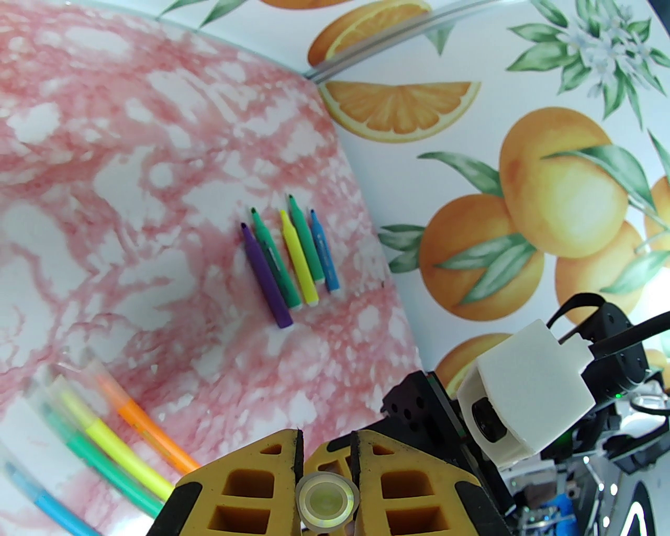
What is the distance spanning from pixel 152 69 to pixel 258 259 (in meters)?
0.24

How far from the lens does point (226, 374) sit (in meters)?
0.29

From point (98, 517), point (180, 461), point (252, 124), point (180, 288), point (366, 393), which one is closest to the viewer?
point (98, 517)

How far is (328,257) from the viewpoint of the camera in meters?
0.48

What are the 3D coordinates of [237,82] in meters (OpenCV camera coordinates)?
(-0.125, -0.262, 0.434)

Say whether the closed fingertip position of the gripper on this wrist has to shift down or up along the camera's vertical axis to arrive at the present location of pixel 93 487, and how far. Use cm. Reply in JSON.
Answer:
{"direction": "down", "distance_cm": 9.5}

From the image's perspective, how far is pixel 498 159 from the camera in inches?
24.10

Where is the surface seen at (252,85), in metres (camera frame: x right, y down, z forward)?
(-0.110, -0.275, 0.468)

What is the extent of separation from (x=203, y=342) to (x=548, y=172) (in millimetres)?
662

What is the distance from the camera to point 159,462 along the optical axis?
20.4cm

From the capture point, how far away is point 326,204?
0.56 metres

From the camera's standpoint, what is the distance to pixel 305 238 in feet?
1.46

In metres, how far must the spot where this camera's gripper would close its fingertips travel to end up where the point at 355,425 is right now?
0.39

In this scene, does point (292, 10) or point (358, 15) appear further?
point (358, 15)

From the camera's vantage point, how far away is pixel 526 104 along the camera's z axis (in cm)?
55.5

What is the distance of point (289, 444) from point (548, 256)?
70.3cm

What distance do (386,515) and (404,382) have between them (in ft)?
0.43

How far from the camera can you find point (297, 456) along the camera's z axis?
0.245 feet

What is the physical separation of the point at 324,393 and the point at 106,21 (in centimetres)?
50.4

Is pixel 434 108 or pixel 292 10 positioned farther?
pixel 434 108

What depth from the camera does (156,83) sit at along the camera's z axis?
0.30 metres

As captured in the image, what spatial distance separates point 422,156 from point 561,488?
95.9 cm

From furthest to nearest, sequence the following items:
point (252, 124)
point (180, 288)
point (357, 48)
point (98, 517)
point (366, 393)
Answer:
point (357, 48) → point (366, 393) → point (252, 124) → point (180, 288) → point (98, 517)

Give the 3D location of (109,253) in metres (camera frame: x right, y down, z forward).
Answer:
(-0.160, -0.012, 0.225)

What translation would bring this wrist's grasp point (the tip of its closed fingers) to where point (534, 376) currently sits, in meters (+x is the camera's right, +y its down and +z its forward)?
(0.071, -0.012, 0.002)

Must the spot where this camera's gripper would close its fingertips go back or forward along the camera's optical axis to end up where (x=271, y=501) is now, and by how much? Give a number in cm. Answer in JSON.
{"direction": "back", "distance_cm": 3.5}
